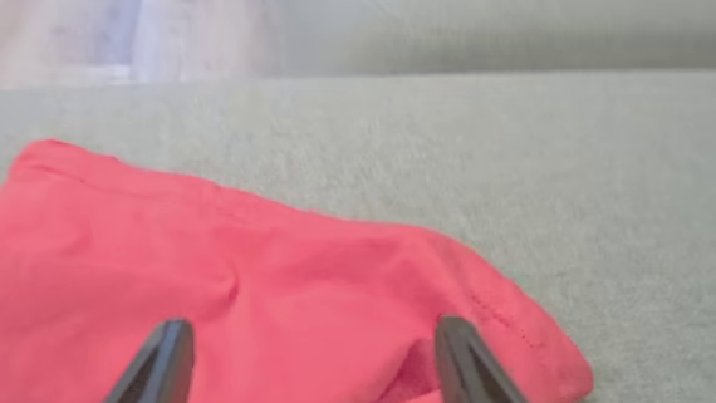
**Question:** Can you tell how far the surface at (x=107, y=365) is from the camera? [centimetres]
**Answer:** ~15.5cm

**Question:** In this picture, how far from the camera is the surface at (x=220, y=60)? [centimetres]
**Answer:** ~120.2cm

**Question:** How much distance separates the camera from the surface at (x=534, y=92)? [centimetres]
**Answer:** ~37.8cm

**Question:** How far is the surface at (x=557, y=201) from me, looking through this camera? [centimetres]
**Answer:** ~28.0cm

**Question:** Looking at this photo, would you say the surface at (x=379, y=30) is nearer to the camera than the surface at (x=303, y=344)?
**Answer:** No

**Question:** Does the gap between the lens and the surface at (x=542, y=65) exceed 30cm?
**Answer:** Yes

